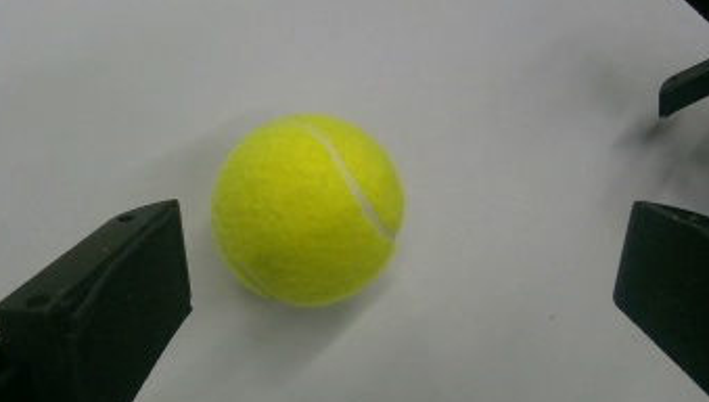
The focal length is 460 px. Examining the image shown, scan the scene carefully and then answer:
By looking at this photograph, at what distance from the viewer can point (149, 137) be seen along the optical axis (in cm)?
19.1

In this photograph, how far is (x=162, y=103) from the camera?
199 mm

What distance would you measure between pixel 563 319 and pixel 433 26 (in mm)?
183

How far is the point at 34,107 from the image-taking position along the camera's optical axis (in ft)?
0.591

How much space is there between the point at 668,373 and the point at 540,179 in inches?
4.60

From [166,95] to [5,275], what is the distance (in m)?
0.094

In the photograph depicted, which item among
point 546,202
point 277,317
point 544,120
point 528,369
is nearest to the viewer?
point 277,317

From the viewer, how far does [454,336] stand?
0.197 metres

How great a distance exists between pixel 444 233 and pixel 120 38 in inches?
6.85

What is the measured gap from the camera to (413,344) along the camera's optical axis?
189mm

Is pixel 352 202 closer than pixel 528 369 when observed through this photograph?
Yes

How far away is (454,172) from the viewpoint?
9.29 inches

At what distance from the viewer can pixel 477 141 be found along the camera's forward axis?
0.823 ft

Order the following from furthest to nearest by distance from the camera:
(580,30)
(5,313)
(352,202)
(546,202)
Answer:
(580,30)
(546,202)
(352,202)
(5,313)

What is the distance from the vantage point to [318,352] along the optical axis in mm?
175

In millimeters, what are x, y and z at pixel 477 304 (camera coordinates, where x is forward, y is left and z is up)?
(207, -57, -48)

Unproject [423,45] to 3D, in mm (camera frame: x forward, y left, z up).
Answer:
(270, -41, 92)

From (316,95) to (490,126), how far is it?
101 mm

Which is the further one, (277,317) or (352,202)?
(277,317)

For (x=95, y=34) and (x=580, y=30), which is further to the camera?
(x=580, y=30)

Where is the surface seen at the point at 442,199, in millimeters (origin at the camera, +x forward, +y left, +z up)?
(226, -44, 0)

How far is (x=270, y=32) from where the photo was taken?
0.236m
